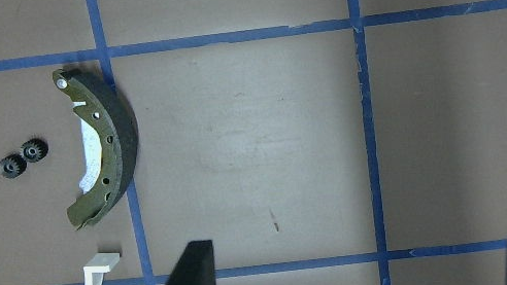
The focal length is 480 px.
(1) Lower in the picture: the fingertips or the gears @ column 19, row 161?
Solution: The fingertips are lower in the picture.
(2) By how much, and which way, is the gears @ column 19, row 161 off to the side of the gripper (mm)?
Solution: I'd say 309 mm to the left.
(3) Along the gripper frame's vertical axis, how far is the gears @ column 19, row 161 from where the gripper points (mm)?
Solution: The up/down offset of the gears @ column 19, row 161 from the tool axis, in gripper coordinates, is 59 mm down.
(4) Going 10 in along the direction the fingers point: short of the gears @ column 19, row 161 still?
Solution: Yes
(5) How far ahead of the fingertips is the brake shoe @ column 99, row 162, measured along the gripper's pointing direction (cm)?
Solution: Roughly 29.0 cm ahead of the tips.
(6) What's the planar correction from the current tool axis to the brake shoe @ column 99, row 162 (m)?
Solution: It's 0.225 m to the left and 0.057 m down.
